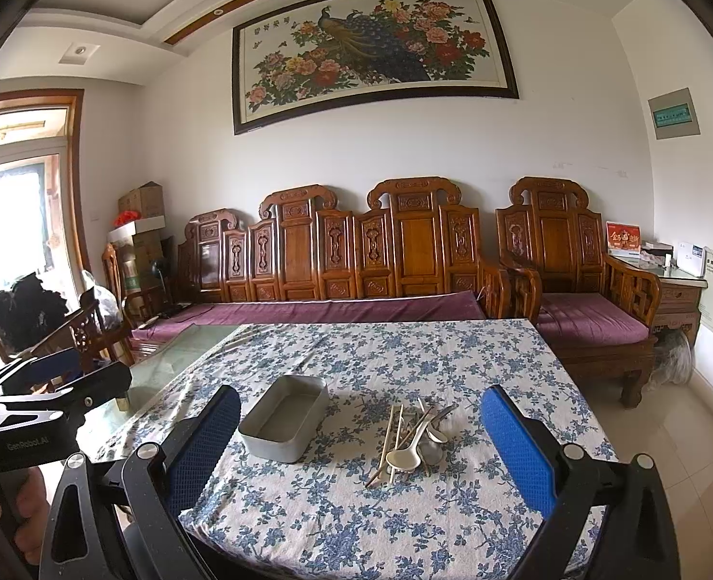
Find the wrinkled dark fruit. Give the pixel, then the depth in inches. Wrinkled dark fruit not found
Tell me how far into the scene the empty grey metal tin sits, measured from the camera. 21.3 in
